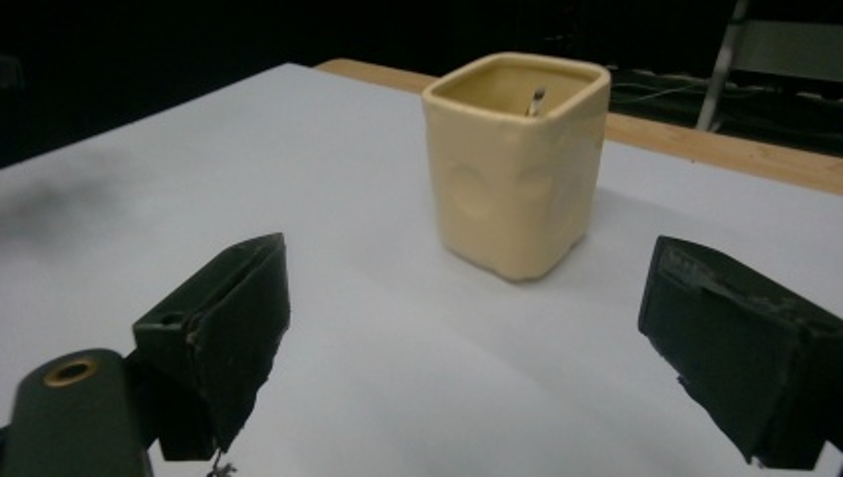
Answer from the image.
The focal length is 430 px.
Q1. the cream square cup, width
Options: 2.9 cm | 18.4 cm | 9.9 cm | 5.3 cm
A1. 9.9 cm

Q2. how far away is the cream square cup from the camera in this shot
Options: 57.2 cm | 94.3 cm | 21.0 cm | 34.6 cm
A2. 21.0 cm

